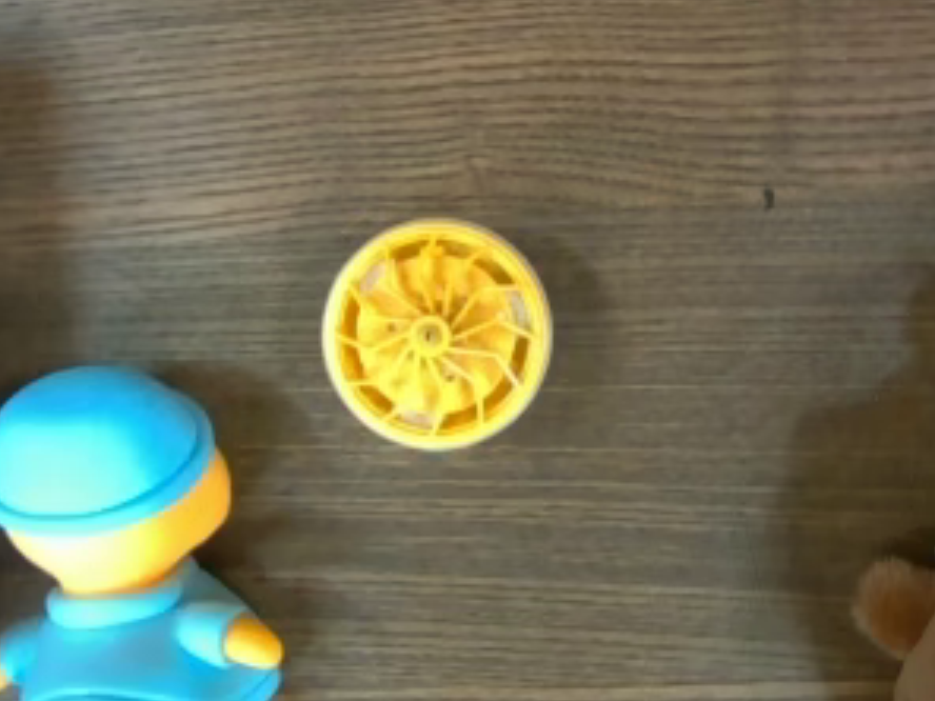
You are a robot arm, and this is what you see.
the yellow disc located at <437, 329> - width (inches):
2.0
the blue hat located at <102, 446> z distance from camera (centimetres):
21.8
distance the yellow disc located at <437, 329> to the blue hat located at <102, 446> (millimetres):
77
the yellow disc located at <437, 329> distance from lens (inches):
9.0
